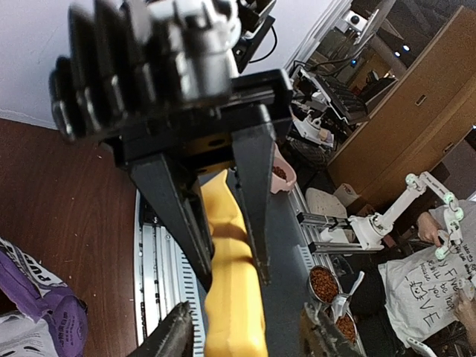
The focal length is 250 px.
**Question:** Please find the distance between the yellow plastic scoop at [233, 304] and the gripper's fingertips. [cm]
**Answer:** 1.1

